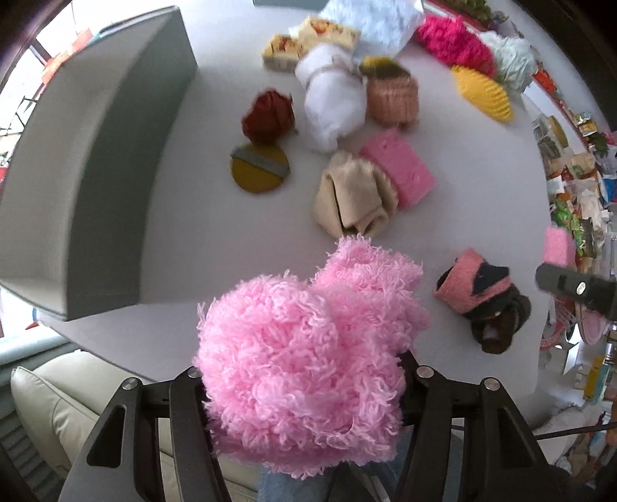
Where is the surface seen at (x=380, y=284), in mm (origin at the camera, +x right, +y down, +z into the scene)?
(27, 8, 91)

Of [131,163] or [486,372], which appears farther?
[486,372]

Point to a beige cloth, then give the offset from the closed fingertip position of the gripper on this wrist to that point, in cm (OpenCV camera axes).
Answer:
(355, 197), offset (3.2, -8.2, 3.1)

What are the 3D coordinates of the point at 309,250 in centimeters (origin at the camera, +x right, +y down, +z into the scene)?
(-0.1, -1.1, 18.9)

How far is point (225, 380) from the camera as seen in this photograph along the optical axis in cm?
6.4

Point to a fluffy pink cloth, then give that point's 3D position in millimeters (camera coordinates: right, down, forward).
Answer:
(304, 347), at (-2, 24, 66)

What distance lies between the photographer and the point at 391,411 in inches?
2.41

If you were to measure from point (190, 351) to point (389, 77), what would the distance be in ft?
0.962

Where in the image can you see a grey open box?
(89, 162)

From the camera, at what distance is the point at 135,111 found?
0.099 metres

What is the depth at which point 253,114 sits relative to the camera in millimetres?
160

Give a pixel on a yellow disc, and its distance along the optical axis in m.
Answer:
(258, 170), 0.184 m

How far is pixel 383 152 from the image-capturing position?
0.180 metres

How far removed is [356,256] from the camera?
11.0cm

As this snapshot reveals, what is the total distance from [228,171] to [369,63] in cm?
16.1

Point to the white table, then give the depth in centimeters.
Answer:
(216,231), 18.2 centimeters

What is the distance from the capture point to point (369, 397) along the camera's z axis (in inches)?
2.42

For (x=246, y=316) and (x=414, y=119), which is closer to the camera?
(x=246, y=316)

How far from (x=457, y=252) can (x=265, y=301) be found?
0.206 meters

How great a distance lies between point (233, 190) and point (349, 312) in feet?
0.501

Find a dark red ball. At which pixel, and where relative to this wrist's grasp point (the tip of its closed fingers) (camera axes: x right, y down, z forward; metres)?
(266, 115), offset (-0.035, -0.152, 0.029)

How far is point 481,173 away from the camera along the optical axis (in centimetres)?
21.7

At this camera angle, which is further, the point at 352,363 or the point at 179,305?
the point at 179,305
